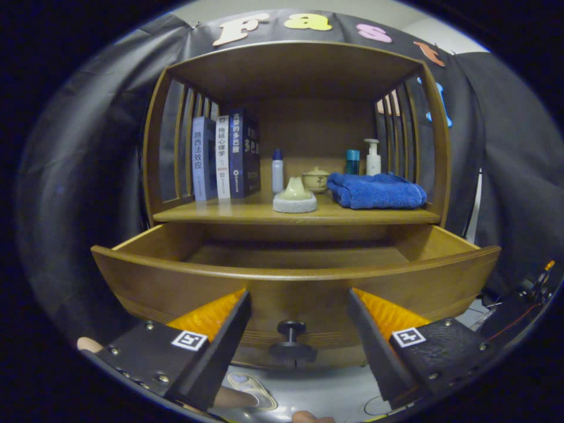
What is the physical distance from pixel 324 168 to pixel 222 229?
1.228ft

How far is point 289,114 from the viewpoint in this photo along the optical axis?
56.1 cm

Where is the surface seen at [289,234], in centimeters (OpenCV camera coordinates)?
(1.8, 6.4, 47.1)

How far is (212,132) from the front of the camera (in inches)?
18.05

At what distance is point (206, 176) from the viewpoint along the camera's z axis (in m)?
0.456

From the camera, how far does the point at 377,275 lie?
0.129 metres

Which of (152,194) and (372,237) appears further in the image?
(372,237)

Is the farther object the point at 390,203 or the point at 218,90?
the point at 218,90

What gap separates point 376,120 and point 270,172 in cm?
40.6

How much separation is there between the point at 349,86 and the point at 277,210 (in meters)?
0.470

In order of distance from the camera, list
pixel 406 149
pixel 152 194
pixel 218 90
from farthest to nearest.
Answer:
pixel 218 90 > pixel 406 149 > pixel 152 194

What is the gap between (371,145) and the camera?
489 millimetres

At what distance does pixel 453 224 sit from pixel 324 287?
3.084ft

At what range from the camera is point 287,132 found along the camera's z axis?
1.895 feet

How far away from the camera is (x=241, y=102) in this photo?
1.840 feet

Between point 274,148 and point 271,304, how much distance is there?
555 millimetres

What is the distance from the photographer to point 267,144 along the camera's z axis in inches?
23.35

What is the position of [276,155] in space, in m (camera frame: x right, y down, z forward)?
(-0.018, -0.177, 0.510)

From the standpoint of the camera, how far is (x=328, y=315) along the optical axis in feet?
0.459

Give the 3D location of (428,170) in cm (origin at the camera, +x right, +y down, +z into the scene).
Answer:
(59.4, -20.6, 60.5)

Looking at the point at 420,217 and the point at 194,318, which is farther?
the point at 420,217

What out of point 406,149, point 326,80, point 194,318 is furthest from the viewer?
point 326,80

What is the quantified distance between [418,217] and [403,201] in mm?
43
